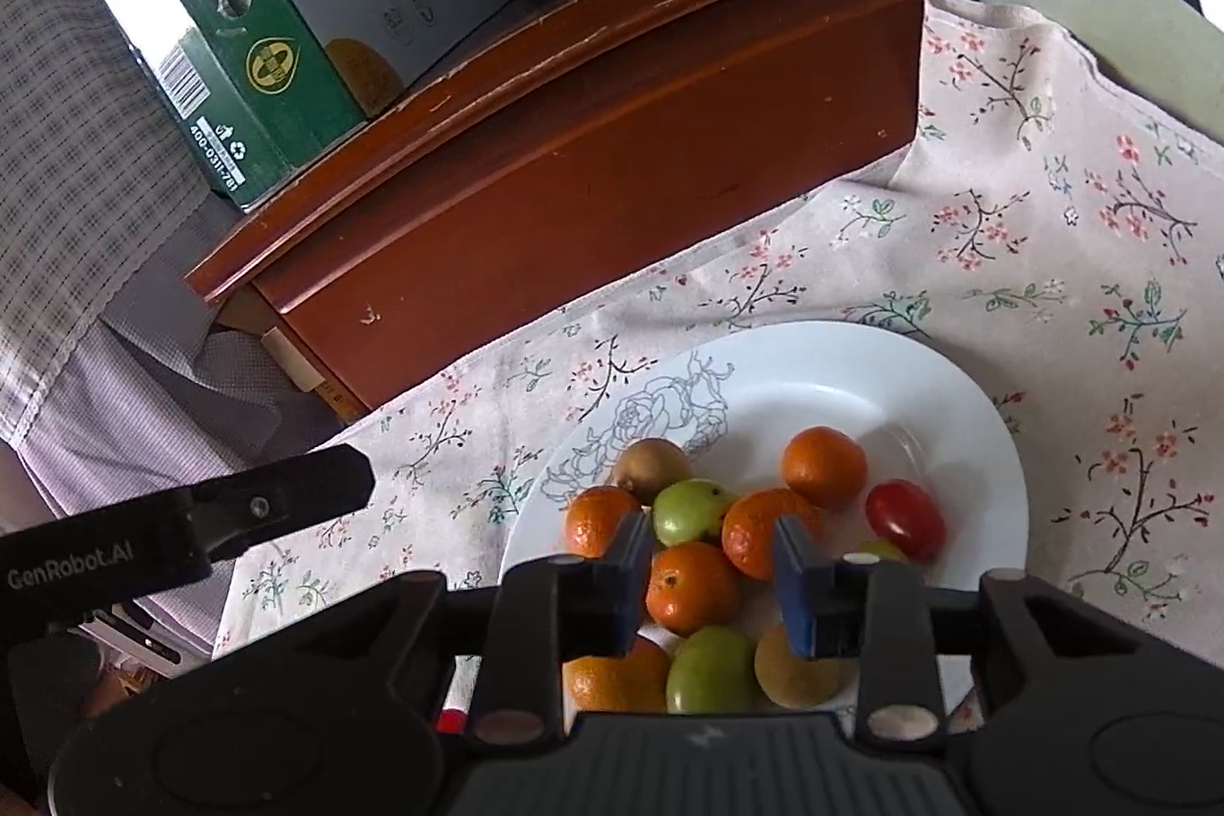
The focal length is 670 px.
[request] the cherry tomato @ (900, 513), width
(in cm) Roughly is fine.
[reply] 2 cm
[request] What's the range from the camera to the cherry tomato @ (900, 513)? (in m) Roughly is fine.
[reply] 0.20 m
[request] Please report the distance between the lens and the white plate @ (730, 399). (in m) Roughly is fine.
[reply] 0.29 m
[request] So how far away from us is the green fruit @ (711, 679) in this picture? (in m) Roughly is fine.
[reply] 0.18 m
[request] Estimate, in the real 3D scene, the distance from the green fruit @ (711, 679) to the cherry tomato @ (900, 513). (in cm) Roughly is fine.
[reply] 8 cm
